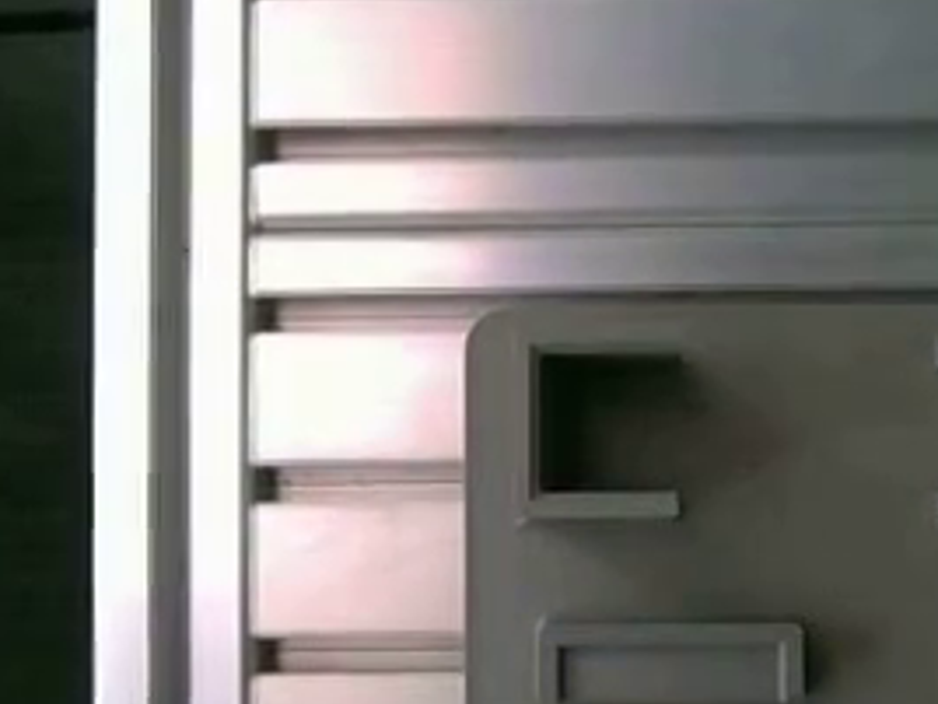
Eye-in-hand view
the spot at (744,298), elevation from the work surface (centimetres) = 0.0
